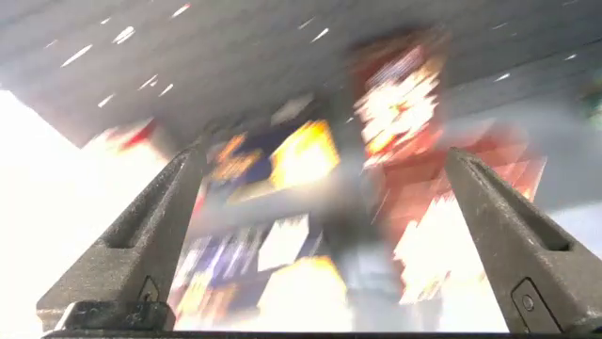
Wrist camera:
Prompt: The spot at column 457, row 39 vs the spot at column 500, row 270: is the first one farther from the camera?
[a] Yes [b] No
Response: a

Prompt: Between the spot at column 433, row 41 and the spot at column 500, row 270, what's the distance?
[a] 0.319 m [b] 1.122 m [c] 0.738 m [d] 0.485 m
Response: a

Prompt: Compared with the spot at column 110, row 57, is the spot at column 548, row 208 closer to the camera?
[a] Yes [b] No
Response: a

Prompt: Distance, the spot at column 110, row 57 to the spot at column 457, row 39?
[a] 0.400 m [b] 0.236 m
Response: a

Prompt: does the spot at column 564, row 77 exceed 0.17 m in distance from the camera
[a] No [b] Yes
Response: b

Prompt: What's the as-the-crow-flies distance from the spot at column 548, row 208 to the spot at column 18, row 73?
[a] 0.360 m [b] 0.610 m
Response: b

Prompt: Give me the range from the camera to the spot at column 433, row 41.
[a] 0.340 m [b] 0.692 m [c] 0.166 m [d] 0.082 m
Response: a

